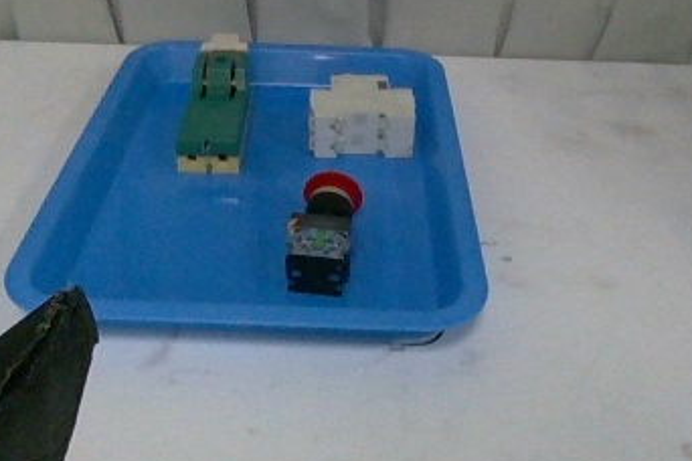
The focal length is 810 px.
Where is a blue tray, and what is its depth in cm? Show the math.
Position in the image: (164, 247)
Edge pixels: (57, 179), (467, 196)
Apparent span = sqrt((467 - 57)^2 + (196 - 179)^2) = 410 px
Actual span ≈ 25.9 cm
Distance from the camera = focal length * actual span / apparent span = 810 * 25.9 / 410 = 51.2 cm
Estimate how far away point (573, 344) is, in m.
0.45
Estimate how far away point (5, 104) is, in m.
0.65
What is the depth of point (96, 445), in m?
0.38
